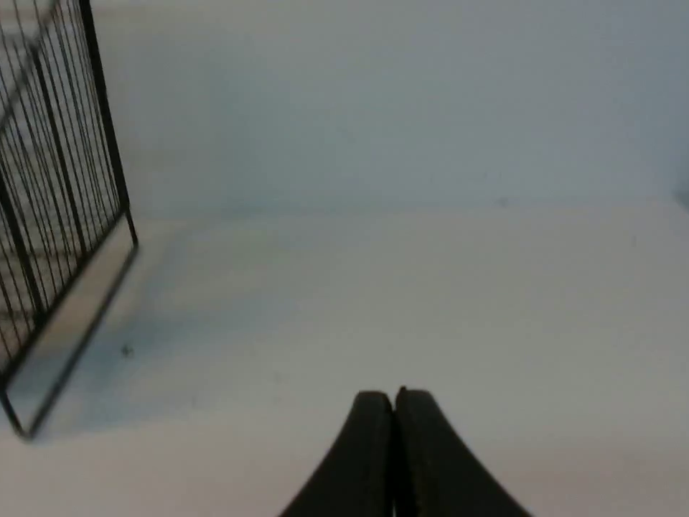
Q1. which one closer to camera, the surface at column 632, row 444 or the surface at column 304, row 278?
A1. The surface at column 632, row 444 is the nearer one.

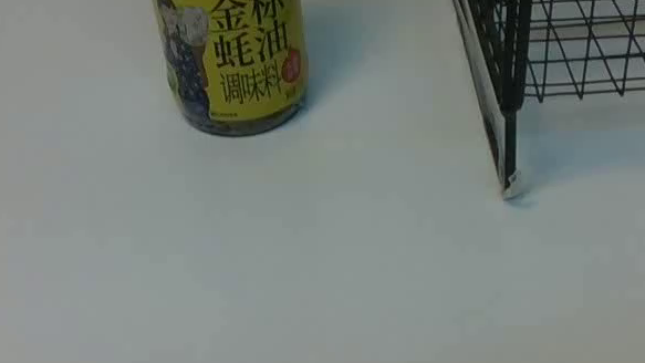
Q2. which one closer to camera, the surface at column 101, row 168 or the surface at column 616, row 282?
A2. The surface at column 616, row 282 is the nearer one.

